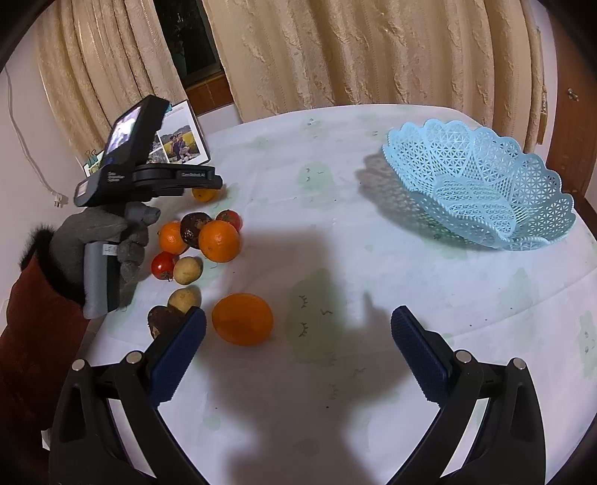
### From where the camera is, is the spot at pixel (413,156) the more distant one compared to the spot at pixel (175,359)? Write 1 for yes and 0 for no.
1

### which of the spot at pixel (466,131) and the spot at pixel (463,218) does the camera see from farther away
The spot at pixel (466,131)

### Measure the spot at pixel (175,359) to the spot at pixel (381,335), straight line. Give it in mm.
Around 121mm

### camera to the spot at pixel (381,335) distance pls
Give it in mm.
Around 134mm

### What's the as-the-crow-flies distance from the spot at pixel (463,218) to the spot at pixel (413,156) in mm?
Around 144mm

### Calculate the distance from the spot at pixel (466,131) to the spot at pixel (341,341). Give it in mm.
Around 296mm

